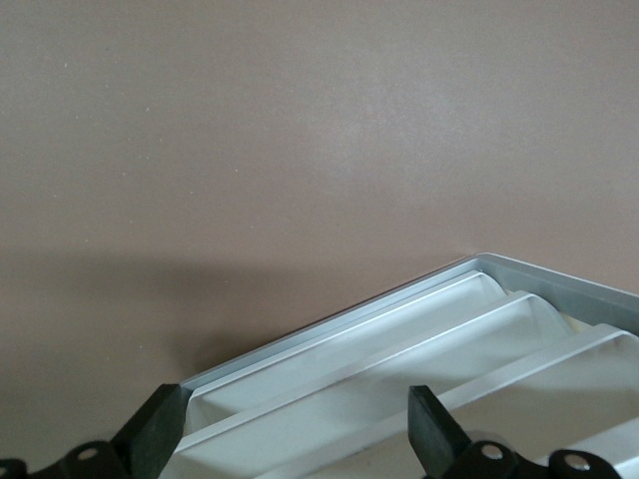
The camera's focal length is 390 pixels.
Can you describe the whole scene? A white object with raised parallel ridges and a grey rim sits at the lower right, against a plain brownish surface. Two black gripper fingers reach in from the bottom edge, and a soft shadow falls on the surface at the left.
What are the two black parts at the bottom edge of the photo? The gripper's fingers
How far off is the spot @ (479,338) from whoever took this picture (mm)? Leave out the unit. 235
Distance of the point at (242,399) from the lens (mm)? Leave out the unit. 301
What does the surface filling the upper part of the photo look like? It is a plain, smooth brownish-beige surface with a soft sheen and a few tiny pale specks.
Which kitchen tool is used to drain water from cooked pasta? A colander
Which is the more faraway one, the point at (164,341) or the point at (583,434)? point at (164,341)
